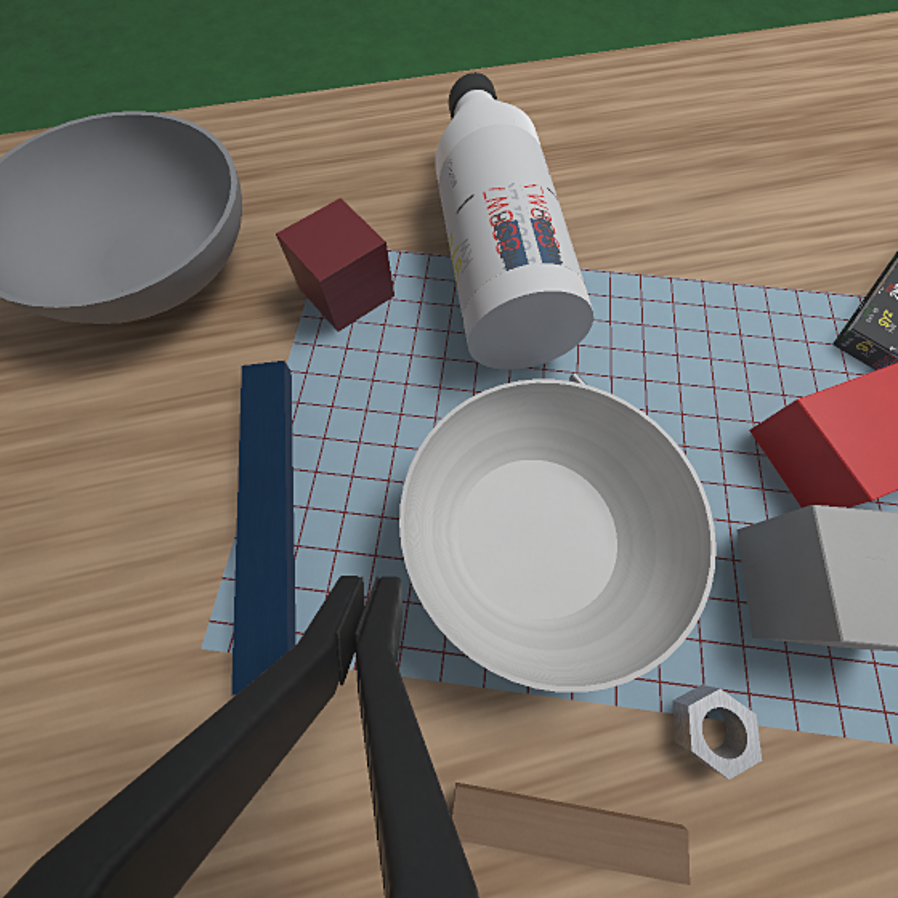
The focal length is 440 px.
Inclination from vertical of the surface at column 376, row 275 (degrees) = 0°
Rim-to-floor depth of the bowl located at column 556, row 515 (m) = 0.04m
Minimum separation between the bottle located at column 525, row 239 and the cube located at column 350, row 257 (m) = 0.03m
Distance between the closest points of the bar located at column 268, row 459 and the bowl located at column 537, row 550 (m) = 0.06m
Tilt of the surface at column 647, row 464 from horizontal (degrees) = 63°
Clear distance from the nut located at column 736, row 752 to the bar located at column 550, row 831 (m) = 0.02m
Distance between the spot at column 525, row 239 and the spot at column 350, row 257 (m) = 0.09m
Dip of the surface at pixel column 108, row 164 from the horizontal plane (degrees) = 56°
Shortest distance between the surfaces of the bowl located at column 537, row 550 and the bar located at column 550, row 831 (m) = 0.05m
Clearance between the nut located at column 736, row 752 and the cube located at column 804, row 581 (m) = 0.03m
